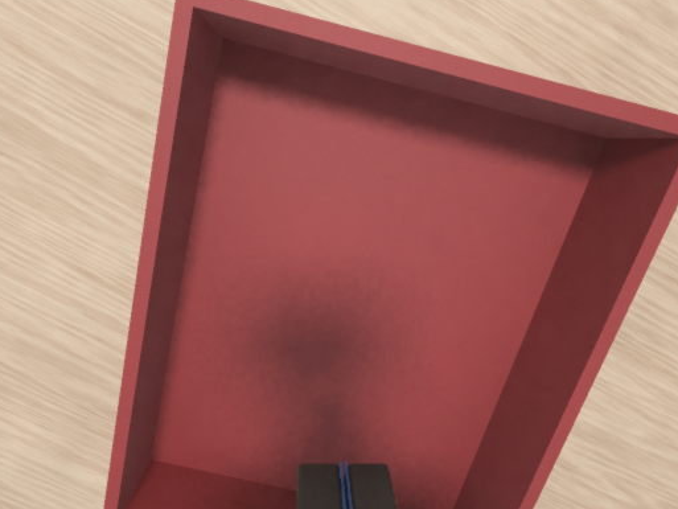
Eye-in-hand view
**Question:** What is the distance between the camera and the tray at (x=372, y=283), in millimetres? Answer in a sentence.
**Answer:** The camera sees the tray at (x=372, y=283) at a depth of 216 millimetres.

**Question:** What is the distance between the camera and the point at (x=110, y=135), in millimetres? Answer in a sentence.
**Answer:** The camera sees the point at (x=110, y=135) at a depth of 196 millimetres.

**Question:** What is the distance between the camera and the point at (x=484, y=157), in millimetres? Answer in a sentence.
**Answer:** The camera sees the point at (x=484, y=157) at a depth of 203 millimetres.

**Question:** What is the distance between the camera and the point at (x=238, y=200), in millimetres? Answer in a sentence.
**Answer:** The camera sees the point at (x=238, y=200) at a depth of 203 millimetres.

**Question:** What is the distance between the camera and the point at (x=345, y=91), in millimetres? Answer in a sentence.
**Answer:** The camera sees the point at (x=345, y=91) at a depth of 194 millimetres.

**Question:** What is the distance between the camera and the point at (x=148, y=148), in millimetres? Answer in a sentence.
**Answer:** The camera sees the point at (x=148, y=148) at a depth of 198 millimetres.

